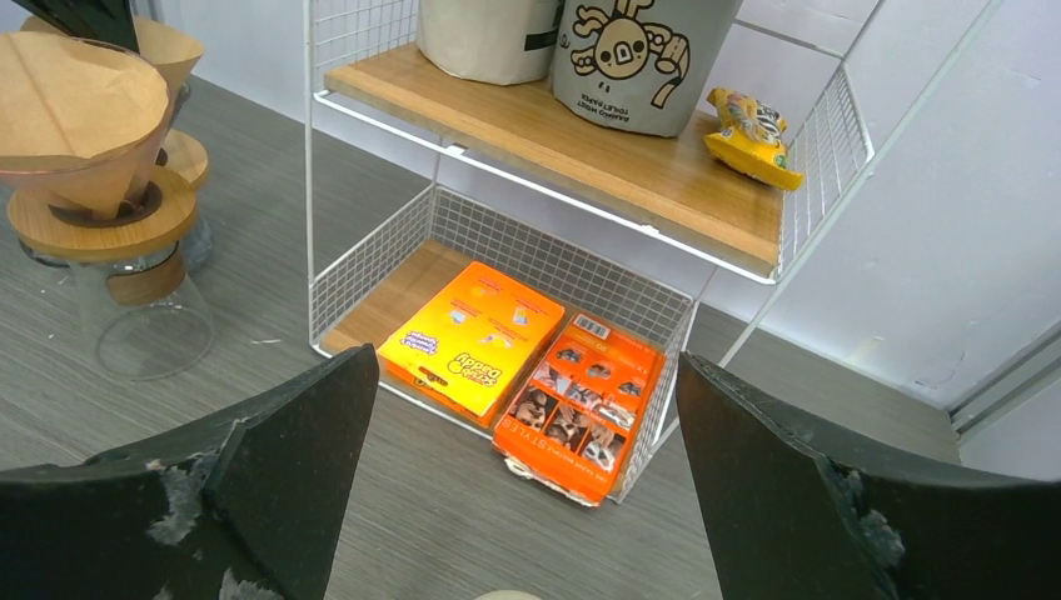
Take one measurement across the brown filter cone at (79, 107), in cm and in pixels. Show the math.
Real span ~ 9.7 cm
Edge pixels: (62, 207), (90, 43)
Span in pixels = sqrt((90 - 62)**2 + (207 - 43)**2) = 166 px
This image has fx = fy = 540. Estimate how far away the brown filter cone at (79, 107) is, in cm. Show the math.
Depth = focal length * real span / span in pixels = 540 * 9.7 / 166 = 31.6 cm
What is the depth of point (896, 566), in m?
0.06
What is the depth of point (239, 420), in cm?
9.1
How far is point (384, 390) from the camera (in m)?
0.47
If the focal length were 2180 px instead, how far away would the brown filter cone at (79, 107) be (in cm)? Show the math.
Depth = focal length * real span / span in pixels = 2180 * 9.7 / 166 = 127.4 cm
